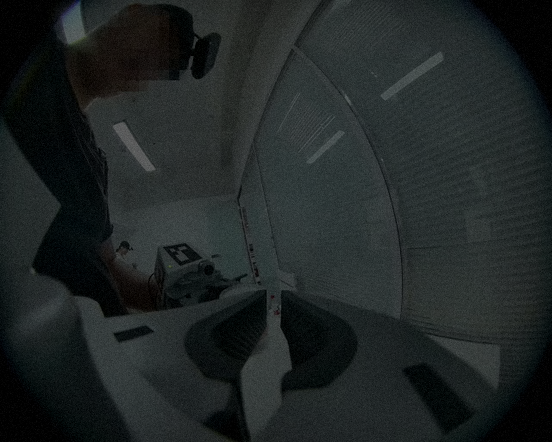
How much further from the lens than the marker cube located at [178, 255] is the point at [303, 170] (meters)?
0.54 meters

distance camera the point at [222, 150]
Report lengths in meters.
2.85 meters

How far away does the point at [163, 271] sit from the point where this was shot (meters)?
0.15 meters

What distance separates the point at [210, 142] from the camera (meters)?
2.35 meters

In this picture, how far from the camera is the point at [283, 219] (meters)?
1.05 meters

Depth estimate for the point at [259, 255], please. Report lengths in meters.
1.93 meters

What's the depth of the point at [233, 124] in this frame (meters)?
2.22 meters

